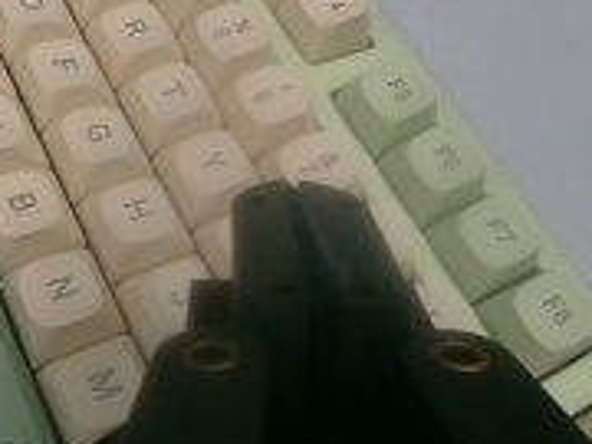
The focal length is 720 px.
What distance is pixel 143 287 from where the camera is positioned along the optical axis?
12.7 centimetres

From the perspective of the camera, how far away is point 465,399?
0.07 metres

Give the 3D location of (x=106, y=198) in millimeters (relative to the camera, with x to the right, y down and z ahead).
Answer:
(-36, -4, 133)

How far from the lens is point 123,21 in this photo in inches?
6.15

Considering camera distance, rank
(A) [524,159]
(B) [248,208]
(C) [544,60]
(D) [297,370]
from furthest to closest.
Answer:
(C) [544,60] > (A) [524,159] > (B) [248,208] > (D) [297,370]

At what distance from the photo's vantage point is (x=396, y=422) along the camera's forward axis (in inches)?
3.00

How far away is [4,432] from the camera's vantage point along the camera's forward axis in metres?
0.11

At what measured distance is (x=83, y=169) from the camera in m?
0.14

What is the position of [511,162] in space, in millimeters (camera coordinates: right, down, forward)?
(63, -18, 217)

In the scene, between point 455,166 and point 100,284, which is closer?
point 100,284

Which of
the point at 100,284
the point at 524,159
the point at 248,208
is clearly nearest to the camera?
the point at 248,208

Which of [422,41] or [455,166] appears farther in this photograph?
[422,41]

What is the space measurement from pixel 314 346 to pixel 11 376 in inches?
2.31

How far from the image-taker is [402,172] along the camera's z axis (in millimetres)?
155

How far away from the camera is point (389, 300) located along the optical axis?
8.2 centimetres

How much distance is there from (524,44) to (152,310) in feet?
0.58

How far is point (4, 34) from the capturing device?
149 millimetres

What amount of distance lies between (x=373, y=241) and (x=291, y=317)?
0.02 m

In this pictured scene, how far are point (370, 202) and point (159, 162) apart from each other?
44mm

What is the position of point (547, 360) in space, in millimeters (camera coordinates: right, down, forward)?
(48, 27, 141)

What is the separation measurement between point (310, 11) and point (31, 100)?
0.07 meters

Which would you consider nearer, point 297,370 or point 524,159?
point 297,370

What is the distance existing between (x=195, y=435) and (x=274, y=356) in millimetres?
20
